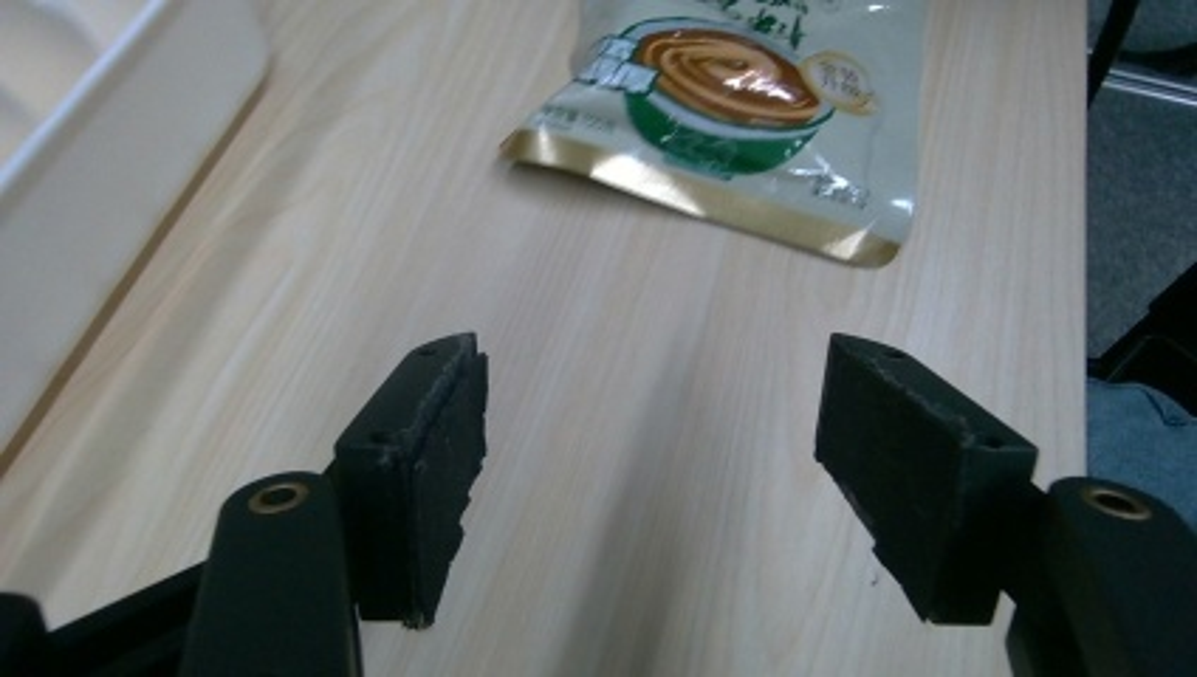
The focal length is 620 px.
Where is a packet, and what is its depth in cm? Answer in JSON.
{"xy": [732, 111], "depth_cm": 18.7}
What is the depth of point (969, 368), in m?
0.171
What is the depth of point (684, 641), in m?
0.143
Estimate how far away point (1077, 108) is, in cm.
20.9
